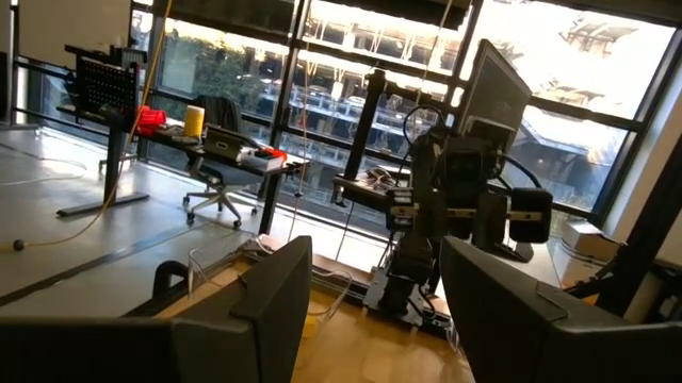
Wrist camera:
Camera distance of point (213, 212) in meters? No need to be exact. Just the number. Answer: 3.5
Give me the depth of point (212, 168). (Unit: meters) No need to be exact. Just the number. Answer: 3.2
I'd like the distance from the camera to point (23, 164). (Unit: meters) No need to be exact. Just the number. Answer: 3.3
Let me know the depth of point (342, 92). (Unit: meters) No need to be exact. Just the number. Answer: 3.5
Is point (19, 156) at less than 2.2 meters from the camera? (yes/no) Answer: no
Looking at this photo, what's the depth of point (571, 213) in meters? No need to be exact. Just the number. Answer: 3.3
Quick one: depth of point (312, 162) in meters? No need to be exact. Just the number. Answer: 3.7
